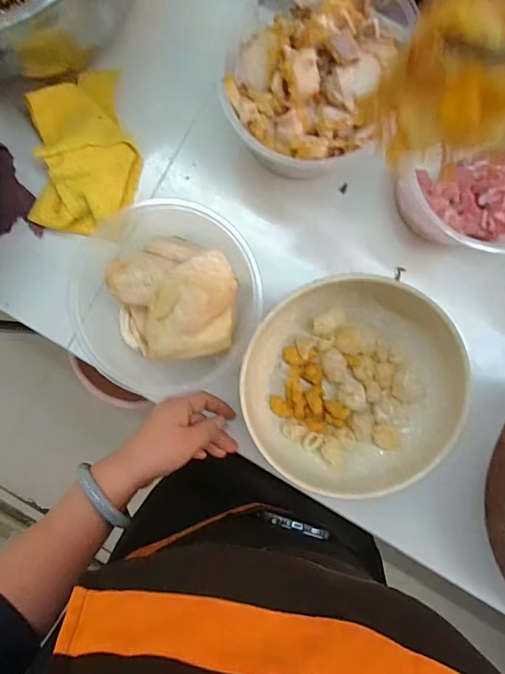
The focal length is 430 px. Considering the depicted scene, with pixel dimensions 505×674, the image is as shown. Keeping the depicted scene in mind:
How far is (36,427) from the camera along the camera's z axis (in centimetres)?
131.6

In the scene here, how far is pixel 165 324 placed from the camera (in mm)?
385

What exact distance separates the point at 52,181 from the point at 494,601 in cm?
65.0

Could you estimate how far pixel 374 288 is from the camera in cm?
41.6

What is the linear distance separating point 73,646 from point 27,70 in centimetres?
50.0

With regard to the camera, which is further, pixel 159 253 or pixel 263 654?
pixel 159 253

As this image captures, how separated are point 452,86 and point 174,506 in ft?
1.959

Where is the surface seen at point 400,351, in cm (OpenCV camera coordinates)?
(14.7, 1.6, 44.9)

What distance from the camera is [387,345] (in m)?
0.456

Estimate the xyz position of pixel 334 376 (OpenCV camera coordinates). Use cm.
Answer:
(8.3, 4.1, 45.3)

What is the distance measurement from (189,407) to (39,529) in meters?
0.174

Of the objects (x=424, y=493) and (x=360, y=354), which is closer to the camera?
(x=360, y=354)

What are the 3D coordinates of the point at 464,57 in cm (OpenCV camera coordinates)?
(10.0, -13.3, 22.2)

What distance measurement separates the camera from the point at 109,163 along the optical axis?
0.444 meters

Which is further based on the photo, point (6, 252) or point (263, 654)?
point (6, 252)

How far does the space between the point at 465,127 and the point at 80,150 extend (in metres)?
0.351

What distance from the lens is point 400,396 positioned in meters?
0.451

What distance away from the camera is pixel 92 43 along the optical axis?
0.438 metres

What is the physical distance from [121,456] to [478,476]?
407mm

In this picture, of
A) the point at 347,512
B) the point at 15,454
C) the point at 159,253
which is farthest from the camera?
the point at 15,454

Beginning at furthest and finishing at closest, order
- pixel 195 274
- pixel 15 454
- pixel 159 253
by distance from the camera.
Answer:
pixel 15 454 → pixel 159 253 → pixel 195 274

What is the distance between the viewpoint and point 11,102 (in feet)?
1.618

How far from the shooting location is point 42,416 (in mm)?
1319
